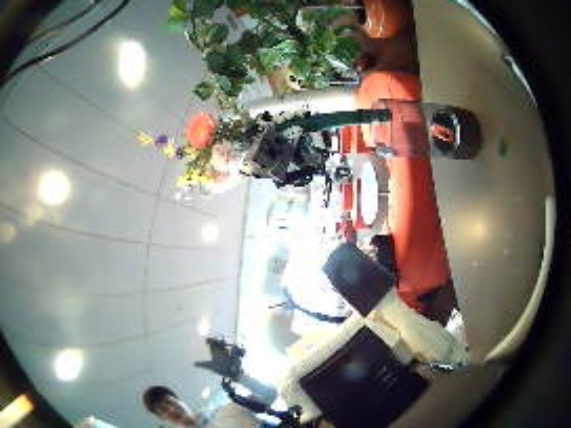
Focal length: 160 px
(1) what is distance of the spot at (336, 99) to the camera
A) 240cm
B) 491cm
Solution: A
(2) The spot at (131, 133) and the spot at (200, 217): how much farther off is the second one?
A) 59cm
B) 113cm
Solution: B
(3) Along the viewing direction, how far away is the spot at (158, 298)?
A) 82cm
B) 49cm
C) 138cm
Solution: C
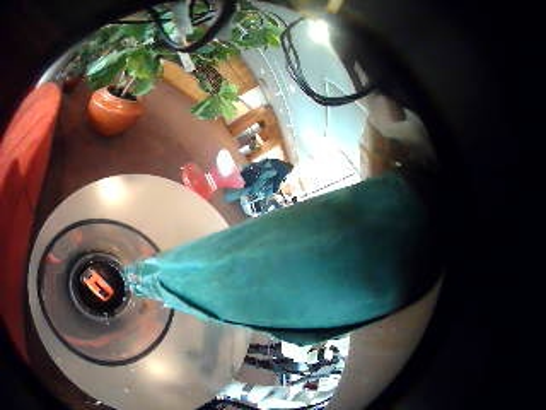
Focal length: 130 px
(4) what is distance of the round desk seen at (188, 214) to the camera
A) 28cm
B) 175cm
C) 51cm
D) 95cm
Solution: C
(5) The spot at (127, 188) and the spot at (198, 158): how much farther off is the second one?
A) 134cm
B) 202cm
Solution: B
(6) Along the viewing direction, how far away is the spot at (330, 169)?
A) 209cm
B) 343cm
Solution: B
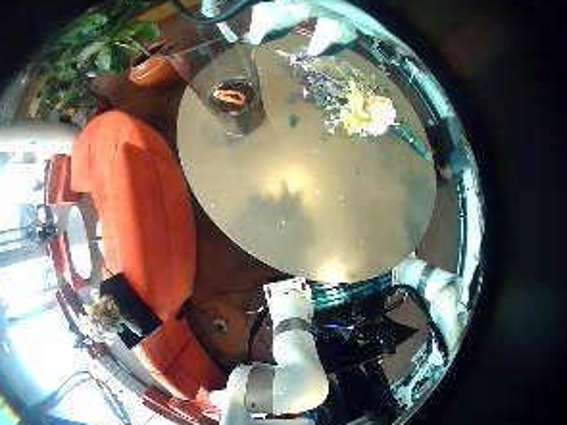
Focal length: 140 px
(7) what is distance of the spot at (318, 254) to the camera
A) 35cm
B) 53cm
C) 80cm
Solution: A
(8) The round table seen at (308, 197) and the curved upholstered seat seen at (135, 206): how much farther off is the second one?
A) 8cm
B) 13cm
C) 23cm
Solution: A
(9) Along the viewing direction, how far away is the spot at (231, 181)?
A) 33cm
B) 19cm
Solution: A
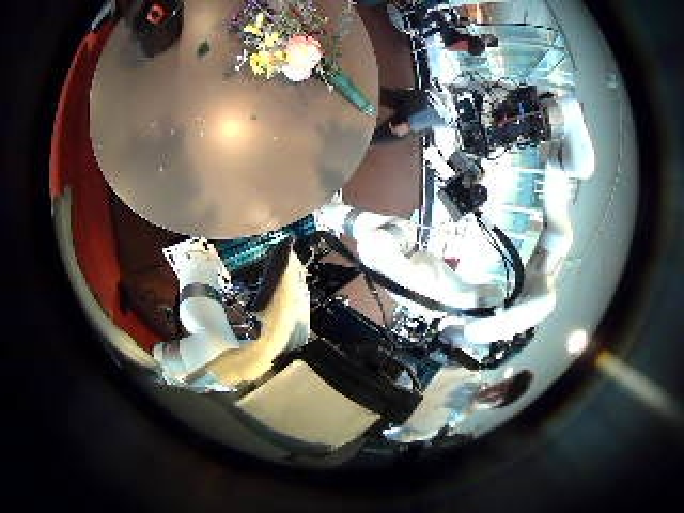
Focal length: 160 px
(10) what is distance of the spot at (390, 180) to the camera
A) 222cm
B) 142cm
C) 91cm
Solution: A
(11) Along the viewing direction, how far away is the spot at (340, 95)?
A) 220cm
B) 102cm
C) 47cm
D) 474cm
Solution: C
